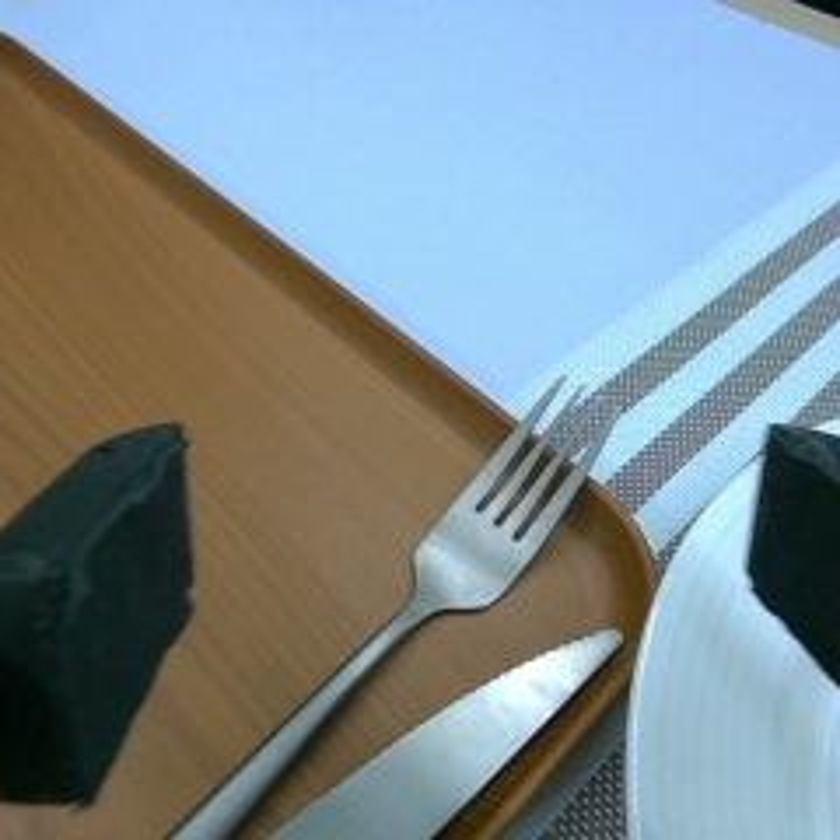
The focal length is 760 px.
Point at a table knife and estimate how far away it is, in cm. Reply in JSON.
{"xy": [407, 792], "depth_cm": 14.6}
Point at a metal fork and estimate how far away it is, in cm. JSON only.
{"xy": [491, 533], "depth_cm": 18.5}
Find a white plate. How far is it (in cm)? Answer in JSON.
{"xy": [757, 761], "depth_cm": 13.2}
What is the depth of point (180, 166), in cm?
27.1
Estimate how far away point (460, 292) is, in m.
0.255
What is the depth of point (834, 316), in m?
0.254
